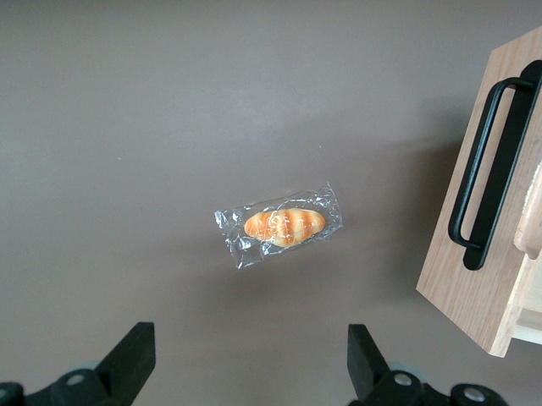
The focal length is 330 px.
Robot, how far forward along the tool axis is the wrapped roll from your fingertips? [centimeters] 35.8 centimetres
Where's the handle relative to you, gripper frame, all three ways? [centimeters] 22.9 centimetres right; 6.2 centimetres up; 17.0 centimetres forward
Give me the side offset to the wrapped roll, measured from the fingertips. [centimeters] 3.1 centimetres right
